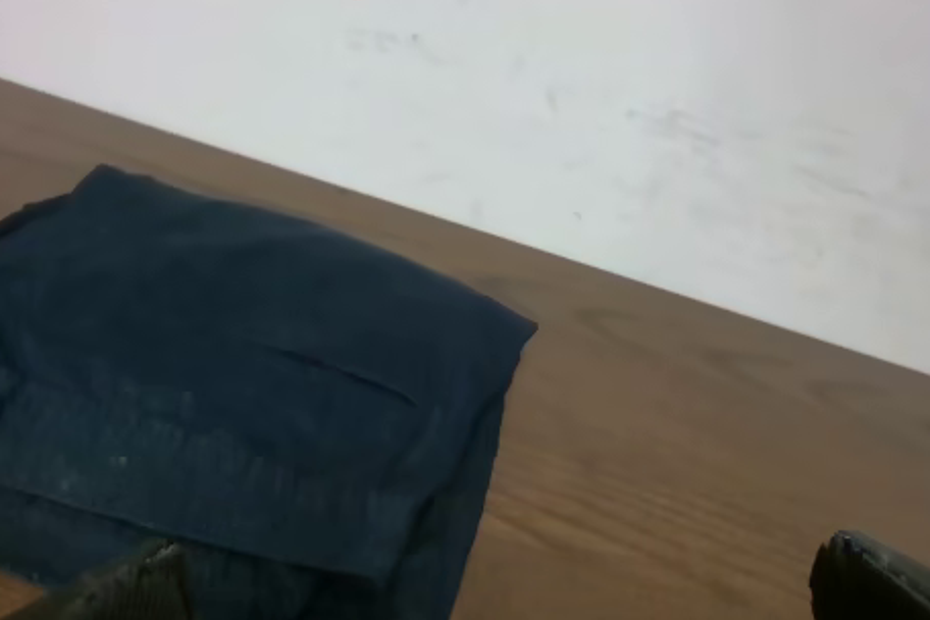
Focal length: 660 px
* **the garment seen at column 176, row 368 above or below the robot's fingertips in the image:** above
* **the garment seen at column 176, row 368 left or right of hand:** left
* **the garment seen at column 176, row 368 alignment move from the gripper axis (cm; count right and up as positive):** -14.0, -6.4
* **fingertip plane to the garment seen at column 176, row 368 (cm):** 17.7
